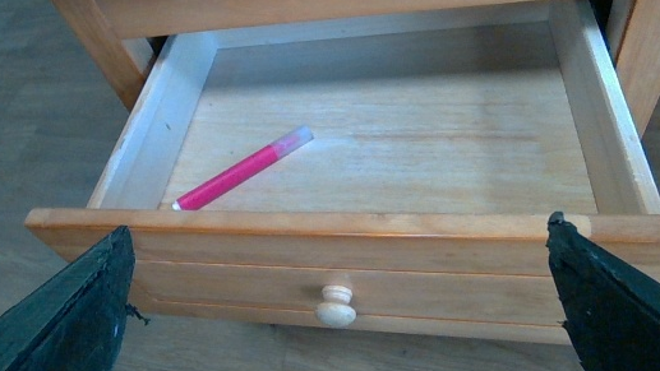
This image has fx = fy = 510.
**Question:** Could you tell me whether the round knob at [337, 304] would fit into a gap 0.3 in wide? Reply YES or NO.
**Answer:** NO

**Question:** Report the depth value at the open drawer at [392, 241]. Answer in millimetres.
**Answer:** I'd estimate 249 mm.

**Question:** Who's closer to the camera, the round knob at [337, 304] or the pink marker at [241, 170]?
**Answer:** It looks like the round knob is nearer.

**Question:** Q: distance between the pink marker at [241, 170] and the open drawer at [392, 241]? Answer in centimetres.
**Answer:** 19.5 cm or so.

